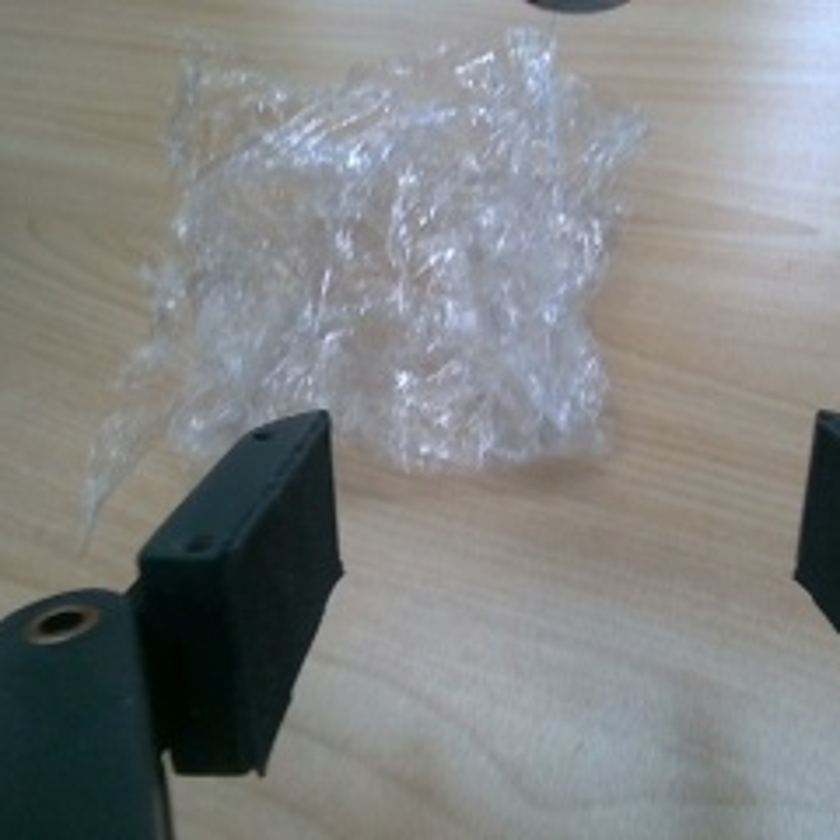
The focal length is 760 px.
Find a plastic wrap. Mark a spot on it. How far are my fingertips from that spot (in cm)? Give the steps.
Where the fingertips would meet: pixel (562, 463), depth ≈ 11.2 cm
Plastic wrap: pixel (404, 316), depth ≈ 18.7 cm
Ahead = object depth − fingertip depth = 18.7 − 11.2 = 7.5 cm
Right of the fingertips ≈ -3.3 cm
Down from the fingertips ≈ -3.2 cm
Distance = √(ahead² + right² + down²) = √(7.5² + (-3.3)² + (-3.2)²) = 8.8 cm
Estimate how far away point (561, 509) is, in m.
0.164
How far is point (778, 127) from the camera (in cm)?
24.2
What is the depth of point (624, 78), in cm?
26.5
